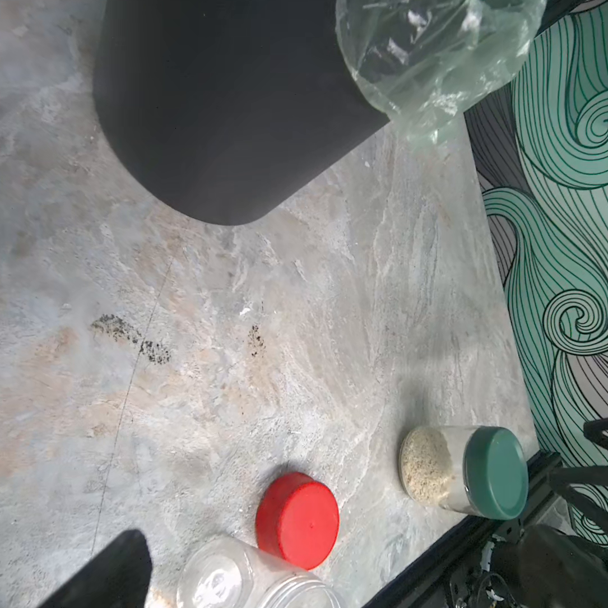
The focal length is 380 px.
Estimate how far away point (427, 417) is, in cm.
48.9
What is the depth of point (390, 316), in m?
0.477
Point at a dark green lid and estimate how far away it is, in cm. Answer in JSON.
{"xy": [496, 469], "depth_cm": 36.0}
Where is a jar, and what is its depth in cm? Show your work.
Position in the image: (463, 467)
Opposite edges: (399, 472), (527, 472)
Span in pixels = 527 - 399 = 128 px
Real span ≈ 13.0 cm
Depth = focal length · real span / span in pixels = 380 · 13.0 / 128 = 38.6 cm
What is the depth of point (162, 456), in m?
0.282
